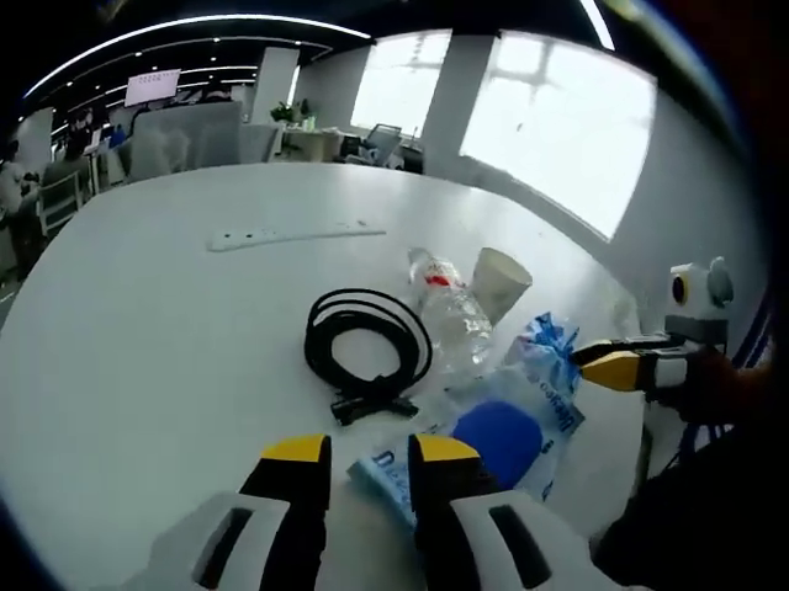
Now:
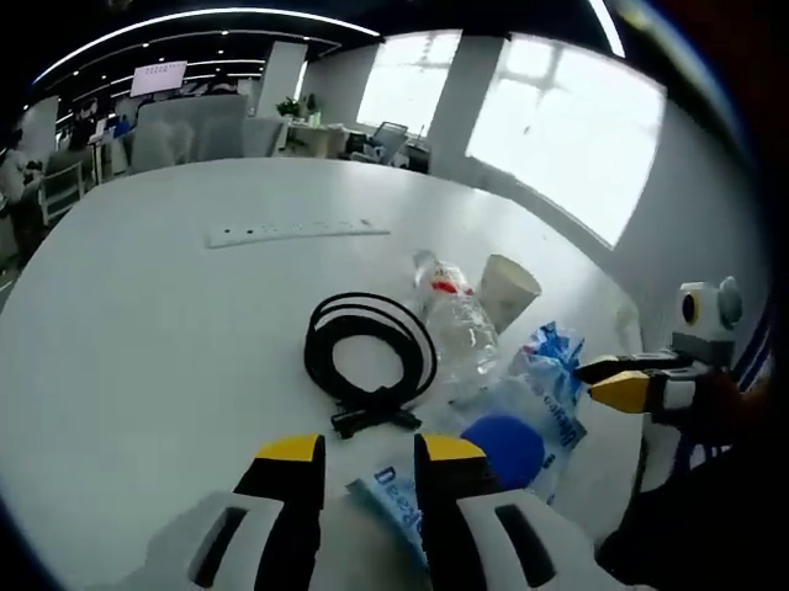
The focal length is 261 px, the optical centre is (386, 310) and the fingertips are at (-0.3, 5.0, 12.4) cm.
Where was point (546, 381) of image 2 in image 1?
[542, 369]
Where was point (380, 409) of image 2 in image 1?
[378, 397]
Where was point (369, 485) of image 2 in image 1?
[369, 468]
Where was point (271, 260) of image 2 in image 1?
[271, 262]
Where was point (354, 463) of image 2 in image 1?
[353, 448]
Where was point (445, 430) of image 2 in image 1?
[441, 420]
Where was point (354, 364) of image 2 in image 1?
[352, 355]
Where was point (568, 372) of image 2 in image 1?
[564, 359]
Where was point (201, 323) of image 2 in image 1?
[203, 323]
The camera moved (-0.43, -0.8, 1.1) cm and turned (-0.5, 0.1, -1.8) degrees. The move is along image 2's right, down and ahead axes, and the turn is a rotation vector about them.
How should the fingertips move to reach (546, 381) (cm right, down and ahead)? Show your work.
Match in image 1: (542, 369)
Lens distortion: too large to triangulate
Estimated depth ≈ 20.2 cm
Right of the camera ≈ 14.8 cm
Down from the camera ≈ 6.5 cm
Offset = (right, down, depth) - fingertips = (14.8, 6.5, 20.2) - (-0.3, 5.0, 12.4) = (15.1, 1.5, 7.8) cm
Between the fingers? no
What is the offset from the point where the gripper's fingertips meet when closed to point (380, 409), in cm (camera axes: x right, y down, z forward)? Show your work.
Match in image 1: (378, 397)
Lens distortion: too large to triangulate
Estimated depth ≈ 18.6 cm
Right of the camera ≈ -0.5 cm
Down from the camera ≈ 7.4 cm
Offset = (right, down, depth) - fingertips = (-0.5, 7.4, 18.6) - (-0.3, 5.0, 12.4) = (-0.2, 2.4, 6.2) cm
Between the fingers? no
